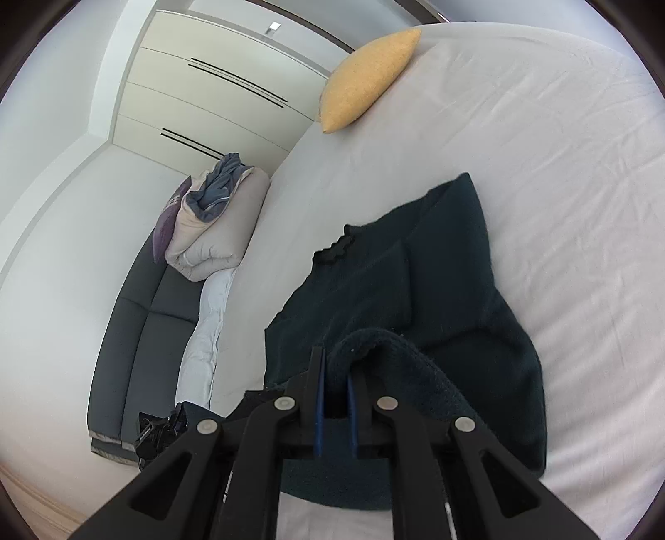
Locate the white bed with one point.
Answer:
[561,166]

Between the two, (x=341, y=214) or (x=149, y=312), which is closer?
(x=341, y=214)

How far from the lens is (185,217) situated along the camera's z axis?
1109 mm

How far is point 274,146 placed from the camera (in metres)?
2.148

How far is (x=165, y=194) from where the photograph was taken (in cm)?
201.7

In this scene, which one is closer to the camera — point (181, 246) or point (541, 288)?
point (541, 288)

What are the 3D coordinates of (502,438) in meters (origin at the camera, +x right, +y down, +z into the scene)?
(0.125, 0.113, 0.127)

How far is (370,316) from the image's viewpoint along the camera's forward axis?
0.285 meters

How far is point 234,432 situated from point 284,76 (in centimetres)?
244.0

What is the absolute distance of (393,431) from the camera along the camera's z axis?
0.213 feet

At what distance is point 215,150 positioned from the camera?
6.897 ft

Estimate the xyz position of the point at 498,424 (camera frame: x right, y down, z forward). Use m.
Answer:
(0.123, 0.104, 0.134)

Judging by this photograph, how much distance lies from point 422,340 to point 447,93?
42.2 cm

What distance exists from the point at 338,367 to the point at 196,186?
1.396m

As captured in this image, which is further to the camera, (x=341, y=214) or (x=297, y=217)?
(x=297, y=217)

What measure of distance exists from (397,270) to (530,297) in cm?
14.5

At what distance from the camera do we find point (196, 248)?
124.4 centimetres

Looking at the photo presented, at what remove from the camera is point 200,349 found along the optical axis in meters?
1.084

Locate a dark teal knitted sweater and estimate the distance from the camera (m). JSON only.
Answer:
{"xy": [449, 291], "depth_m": 0.213}
